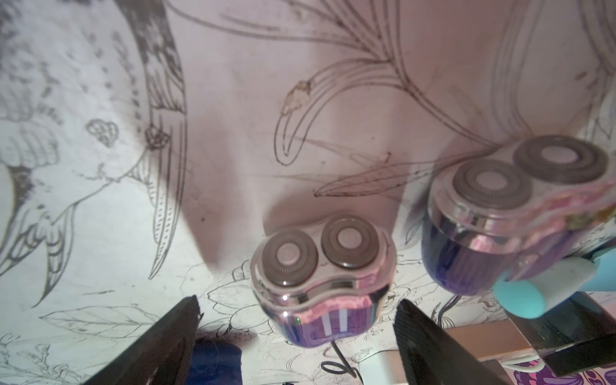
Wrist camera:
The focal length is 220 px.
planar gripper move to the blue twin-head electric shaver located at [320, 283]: right: 0.8 cm and up: 2.6 cm
